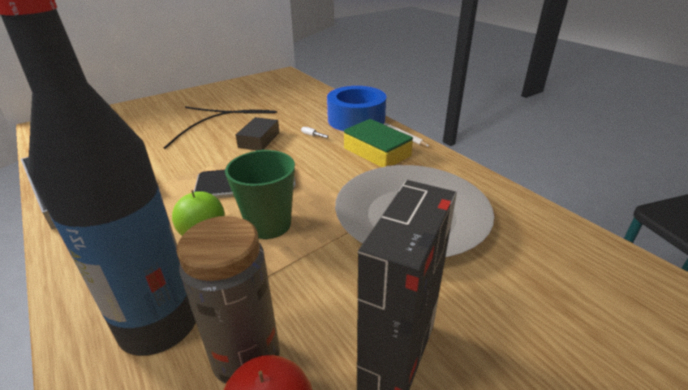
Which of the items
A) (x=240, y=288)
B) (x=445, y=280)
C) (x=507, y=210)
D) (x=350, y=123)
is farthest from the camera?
(x=350, y=123)

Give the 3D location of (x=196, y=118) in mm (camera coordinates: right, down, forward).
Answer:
(-289, -151, 807)

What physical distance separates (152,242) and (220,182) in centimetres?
28.0

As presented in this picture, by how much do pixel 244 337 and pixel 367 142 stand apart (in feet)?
1.308

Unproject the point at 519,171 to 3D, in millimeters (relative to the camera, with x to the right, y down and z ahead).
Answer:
(969, -132, 2263)

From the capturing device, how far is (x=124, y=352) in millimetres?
377

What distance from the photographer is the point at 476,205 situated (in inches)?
20.92

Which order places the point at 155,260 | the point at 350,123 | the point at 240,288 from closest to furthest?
the point at 240,288, the point at 155,260, the point at 350,123

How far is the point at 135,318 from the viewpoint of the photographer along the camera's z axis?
344 mm

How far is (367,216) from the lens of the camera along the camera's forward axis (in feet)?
1.742

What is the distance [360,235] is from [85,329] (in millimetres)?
295

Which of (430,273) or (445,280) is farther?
(445,280)

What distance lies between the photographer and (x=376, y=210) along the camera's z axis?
0.543m

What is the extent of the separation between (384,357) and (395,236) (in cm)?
10.0

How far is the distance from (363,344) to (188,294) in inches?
5.19

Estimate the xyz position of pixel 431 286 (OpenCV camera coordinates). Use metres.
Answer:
(0.065, 0.068, 0.306)

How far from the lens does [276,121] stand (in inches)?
28.58

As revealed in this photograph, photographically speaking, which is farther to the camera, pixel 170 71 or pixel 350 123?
pixel 170 71

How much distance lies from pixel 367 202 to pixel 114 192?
1.083 ft

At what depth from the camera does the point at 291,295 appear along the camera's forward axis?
0.431 meters

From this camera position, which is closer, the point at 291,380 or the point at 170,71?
the point at 291,380

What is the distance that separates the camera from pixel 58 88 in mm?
256

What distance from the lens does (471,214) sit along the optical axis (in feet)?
1.711
